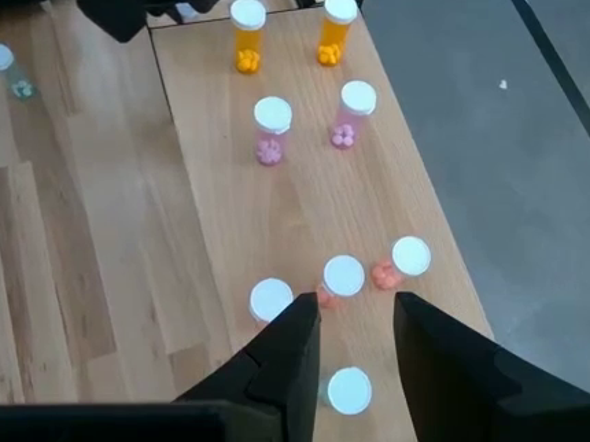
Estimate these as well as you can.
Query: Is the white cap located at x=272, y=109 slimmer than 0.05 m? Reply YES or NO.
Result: YES
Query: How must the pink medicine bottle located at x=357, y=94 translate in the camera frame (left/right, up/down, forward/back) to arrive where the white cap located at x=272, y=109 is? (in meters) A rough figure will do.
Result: left by 0.06 m; down by 0.02 m; back by 0.02 m
